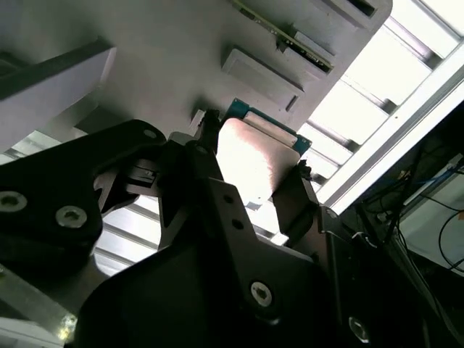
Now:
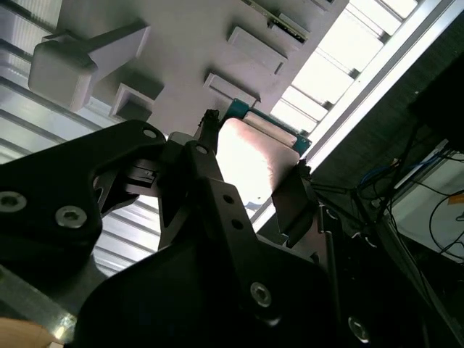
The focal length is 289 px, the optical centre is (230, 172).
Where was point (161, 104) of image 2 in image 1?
hidden
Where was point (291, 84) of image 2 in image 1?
[306, 121]
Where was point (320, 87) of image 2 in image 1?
[344, 122]
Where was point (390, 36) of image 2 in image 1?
[441, 59]
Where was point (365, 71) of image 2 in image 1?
[405, 104]
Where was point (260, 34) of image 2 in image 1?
[267, 59]
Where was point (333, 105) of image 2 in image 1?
[359, 145]
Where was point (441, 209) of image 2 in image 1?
[451, 225]
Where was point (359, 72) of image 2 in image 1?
[397, 106]
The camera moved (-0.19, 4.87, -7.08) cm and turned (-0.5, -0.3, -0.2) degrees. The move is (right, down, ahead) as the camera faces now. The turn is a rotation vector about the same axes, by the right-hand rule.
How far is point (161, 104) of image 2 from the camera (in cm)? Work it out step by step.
Match in image 1: hidden, so can't triangulate
Depth: about 30.6 cm
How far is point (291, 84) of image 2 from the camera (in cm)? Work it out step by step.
Match in image 1: (306, 121)
Lens distortion: small
With the camera's turn undone = (306, 121) rotated by (0.5, 0.3, 0.2) degrees = (308, 119)
Parallax in y = 119 - 84 = 35 px
Pixels from centre = 119 - 172 = -53 px
Depth = (focal length * move down - pixels from centre * move ahead) / parallax = (289 * 4.87 - (-53) * (-7.08)) / 35 = (1407.43 - 375.24) / 35 = 1032.19 / 35 = 29.5 cm
